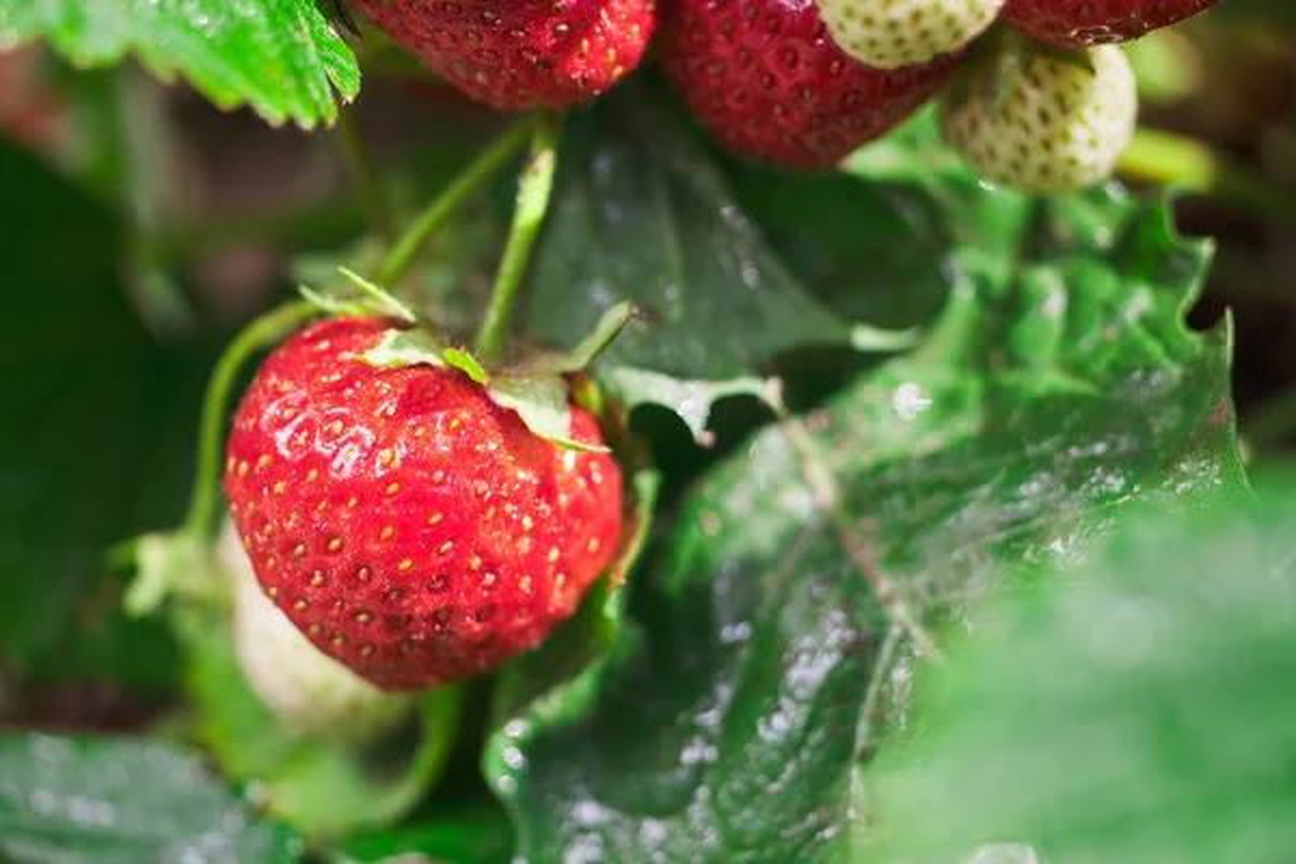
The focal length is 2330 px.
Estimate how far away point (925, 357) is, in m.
0.197
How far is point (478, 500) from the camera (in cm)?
16.9
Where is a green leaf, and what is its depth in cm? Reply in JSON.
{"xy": [884, 543], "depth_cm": 18.8}
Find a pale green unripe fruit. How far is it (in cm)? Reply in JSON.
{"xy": [301, 668], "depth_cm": 20.3}
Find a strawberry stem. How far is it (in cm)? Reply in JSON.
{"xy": [521, 236], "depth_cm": 17.8}
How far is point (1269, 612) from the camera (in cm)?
12.1
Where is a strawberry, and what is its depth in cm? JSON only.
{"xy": [411, 508], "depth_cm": 16.8}
